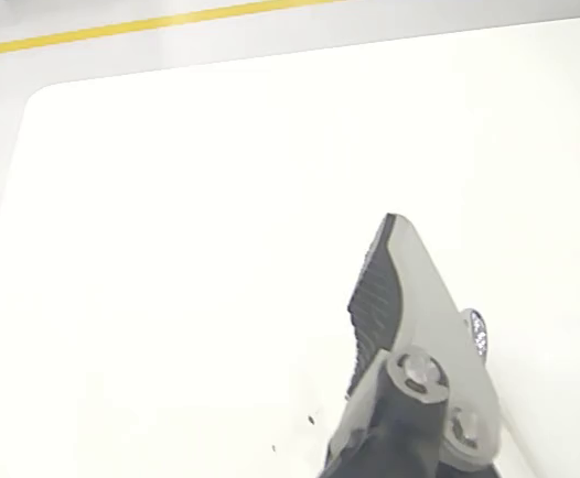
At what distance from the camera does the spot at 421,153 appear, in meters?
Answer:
0.44 m.
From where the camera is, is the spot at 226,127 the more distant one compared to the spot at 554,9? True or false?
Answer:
False.
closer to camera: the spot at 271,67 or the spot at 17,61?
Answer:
The spot at 271,67.
